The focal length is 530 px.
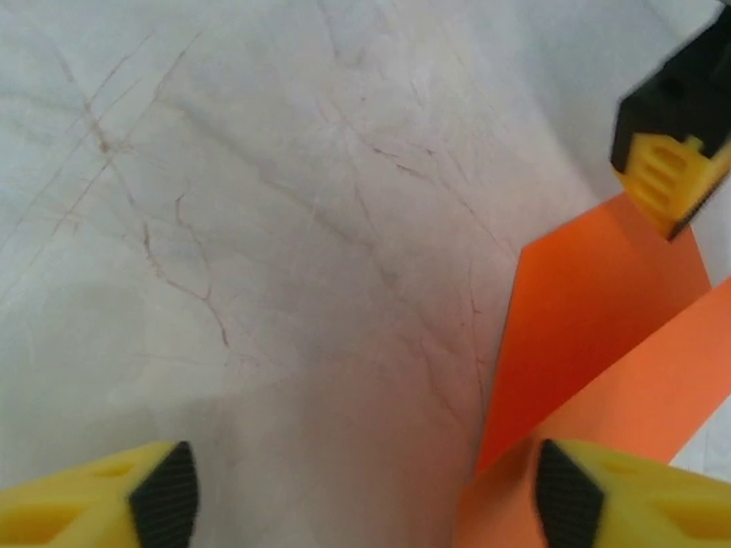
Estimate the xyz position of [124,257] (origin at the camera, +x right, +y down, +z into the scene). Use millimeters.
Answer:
(-53, -4, 115)

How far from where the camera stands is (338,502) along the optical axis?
133mm

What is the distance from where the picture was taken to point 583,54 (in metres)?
0.201

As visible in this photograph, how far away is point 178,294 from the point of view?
0.120 m

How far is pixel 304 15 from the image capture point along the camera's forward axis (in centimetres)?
14.4

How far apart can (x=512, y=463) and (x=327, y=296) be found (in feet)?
0.195

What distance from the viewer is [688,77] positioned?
115 millimetres

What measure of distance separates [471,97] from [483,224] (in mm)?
42

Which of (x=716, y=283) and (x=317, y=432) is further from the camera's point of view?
(x=716, y=283)

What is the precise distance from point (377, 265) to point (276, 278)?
0.029 meters

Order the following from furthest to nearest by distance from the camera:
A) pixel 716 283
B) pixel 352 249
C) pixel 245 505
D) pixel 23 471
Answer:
pixel 716 283 → pixel 352 249 → pixel 245 505 → pixel 23 471

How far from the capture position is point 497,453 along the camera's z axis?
0.157 m

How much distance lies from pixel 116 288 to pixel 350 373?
61 millimetres

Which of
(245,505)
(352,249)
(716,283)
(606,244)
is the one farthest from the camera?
(716,283)

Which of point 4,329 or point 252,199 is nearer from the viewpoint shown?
point 4,329

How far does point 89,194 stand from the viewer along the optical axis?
0.113m

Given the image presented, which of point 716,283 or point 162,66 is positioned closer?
point 162,66

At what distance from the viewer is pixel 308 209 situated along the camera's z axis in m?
0.138

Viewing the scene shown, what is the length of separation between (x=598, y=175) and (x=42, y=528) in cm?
19.6

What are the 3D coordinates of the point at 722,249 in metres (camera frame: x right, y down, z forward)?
(0.158, -0.011, 0.234)

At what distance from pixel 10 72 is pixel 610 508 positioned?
13.4 centimetres

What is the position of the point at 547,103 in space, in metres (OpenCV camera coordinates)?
(0.065, -0.061, 0.188)

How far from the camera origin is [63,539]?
60 mm
